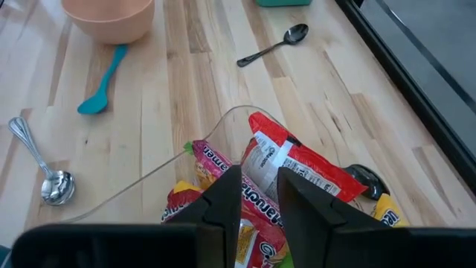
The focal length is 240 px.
<question>Towing the black spoon located at [294, 34] and the snack packet located at [262, 240] away from the lens together, is the snack packet located at [262, 240] the trailing one?</question>
<answer>yes</answer>
<question>Suppose the image is mirrored top-to-bottom; is the red ramen packet located at [275, 151] then positioned lower in it than the snack packet located at [262, 240]?</question>
<answer>yes</answer>
<question>Raising the minimum range of a depth filter until one of the black spoon located at [294, 34] or the red ramen packet located at [275, 151] is dropped, which goes first?</question>
<answer>the red ramen packet</answer>
